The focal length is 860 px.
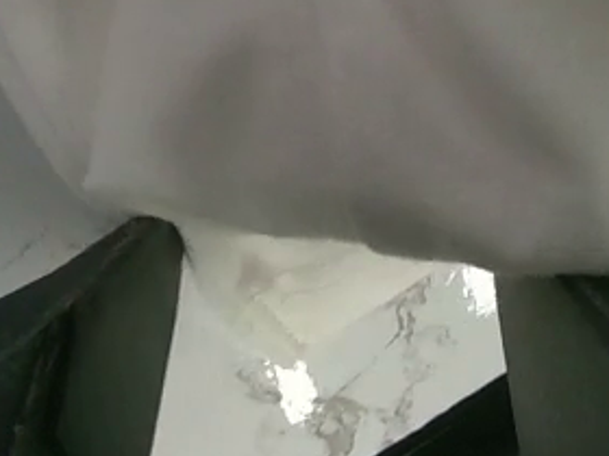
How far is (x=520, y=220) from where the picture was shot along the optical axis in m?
0.12

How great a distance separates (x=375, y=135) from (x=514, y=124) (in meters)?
0.02

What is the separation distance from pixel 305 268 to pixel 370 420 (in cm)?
6.0

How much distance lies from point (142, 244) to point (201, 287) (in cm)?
3.1

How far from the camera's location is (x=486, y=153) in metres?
0.12

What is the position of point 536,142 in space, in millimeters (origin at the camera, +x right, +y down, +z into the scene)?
(32, -12, 116)

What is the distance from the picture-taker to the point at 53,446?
0.10 meters

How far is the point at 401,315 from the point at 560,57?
9.8 cm

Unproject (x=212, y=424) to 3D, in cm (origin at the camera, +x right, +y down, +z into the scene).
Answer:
(-1.9, 4.1, 18.8)

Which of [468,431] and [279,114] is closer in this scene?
[279,114]

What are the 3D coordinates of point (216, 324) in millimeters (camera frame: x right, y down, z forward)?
(-17, 19, 173)

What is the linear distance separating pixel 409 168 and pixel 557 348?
0.03 m

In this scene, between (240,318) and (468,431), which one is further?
(468,431)

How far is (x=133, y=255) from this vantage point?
5.14 inches

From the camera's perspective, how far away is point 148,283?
14.2cm

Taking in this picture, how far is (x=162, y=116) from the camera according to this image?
0.13 metres

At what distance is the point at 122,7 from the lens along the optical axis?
122mm

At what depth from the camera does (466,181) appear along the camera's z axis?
12.1cm

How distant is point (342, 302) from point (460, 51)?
0.265 feet

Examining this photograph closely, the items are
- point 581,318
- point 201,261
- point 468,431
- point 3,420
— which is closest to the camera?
point 3,420

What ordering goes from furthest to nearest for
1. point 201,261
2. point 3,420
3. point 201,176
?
point 201,261, point 201,176, point 3,420

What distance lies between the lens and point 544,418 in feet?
0.42

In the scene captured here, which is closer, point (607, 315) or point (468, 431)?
point (607, 315)
